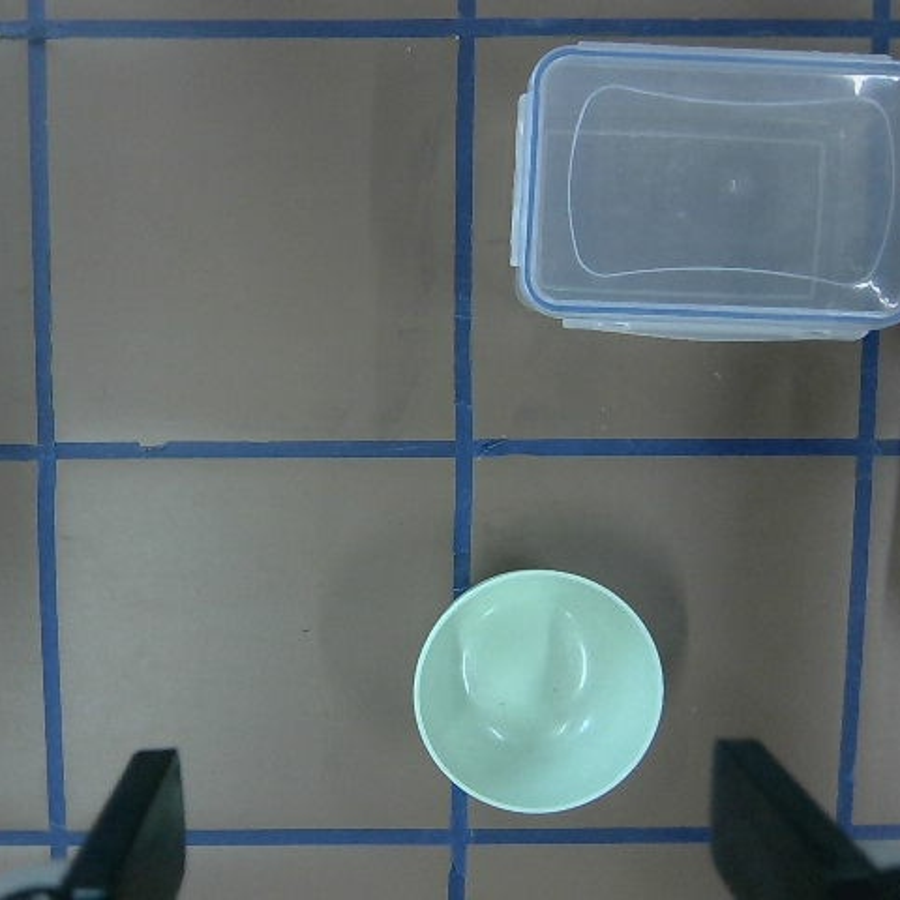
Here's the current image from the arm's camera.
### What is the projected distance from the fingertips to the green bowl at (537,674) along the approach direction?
About 13.9 in, forward only.

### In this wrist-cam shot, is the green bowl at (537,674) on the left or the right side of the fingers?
The answer is right.

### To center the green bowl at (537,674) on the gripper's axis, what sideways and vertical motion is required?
Go 3.3 in to the right and 4.6 in down.

